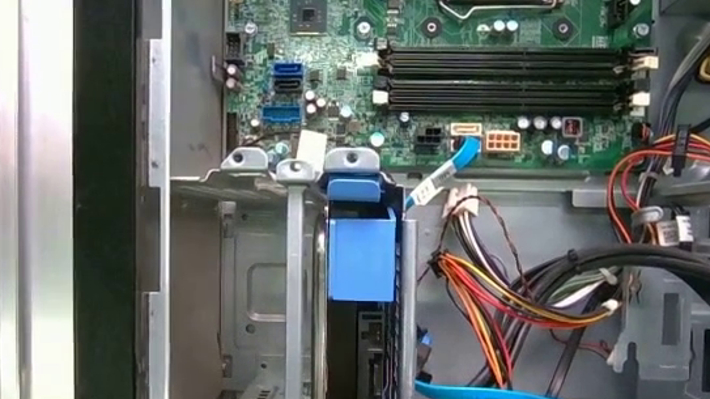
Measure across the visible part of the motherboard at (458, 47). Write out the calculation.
Physical size ≈ 24.1 cm
Opposite edges: (226, 47), (647, 47)
Apparent size = 647 - 226 = 421 px
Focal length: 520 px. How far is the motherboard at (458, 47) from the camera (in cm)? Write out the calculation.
Depth = focal length × physical size / apparent size = 520 × 24.1 / 421 = 29.8 cm
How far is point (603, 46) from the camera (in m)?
0.298
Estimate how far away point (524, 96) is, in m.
0.296
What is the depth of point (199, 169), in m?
0.269
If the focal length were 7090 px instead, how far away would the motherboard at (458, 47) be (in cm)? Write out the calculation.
Depth = focal length × physical size / apparent size = 7090 × 24.1 / 421 = 405.9 cm
